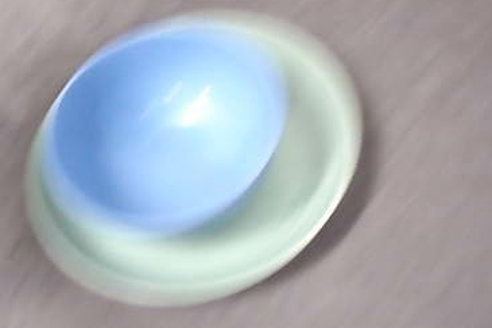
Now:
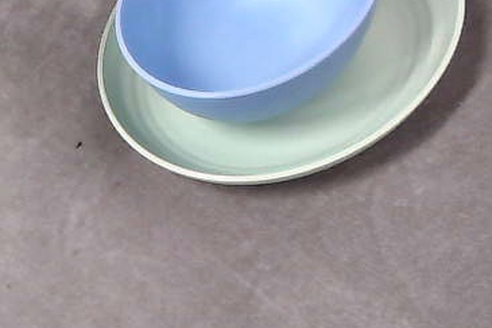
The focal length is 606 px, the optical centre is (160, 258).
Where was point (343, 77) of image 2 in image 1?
[253, 193]
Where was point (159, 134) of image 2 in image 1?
[90, 242]
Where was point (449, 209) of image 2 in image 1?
[348, 320]
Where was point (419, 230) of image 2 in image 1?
out of view
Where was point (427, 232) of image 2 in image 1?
out of view
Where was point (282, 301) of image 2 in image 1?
out of view
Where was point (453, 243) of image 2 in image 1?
out of view
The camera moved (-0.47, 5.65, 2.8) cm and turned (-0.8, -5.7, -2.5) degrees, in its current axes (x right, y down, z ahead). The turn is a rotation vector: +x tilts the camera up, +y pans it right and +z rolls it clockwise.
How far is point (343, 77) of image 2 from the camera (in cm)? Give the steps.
Match in image 1: (253, 193)
Lens distortion: small
With the camera's turn undone = (253, 193) rotated by (0.8, 5.7, 2.5) degrees = (319, 189)
Parallax in y = 189 - 77 = 112 px
Pixels from centre = 189 - 258 = -69 px
Depth = (focal length * move down - pixels from centre * move ahead) / parallax = (606 * 5.65 - (-69) * 2.8) / 112 = (3423.9 - (-193.2)) / 112 = 3617.1 / 112 = 32.3 cm
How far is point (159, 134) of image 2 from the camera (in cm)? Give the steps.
Match in image 1: (90, 242)
Lens distortion: small
With the camera's turn undone = (90, 242) rotated by (0.8, 5.7, 2.5) degrees = (152, 232)
Parallax in y = 232 - 134 = 98 px
Pixels from centre = 232 - 258 = -26 px
Depth = (focal length * move down - pixels from centre * move ahead) / parallax = (606 * 5.65 - (-26) * 2.8) / 98 = (3423.9 - (-72.8)) / 98 = 3496.7 / 98 = 35.7 cm
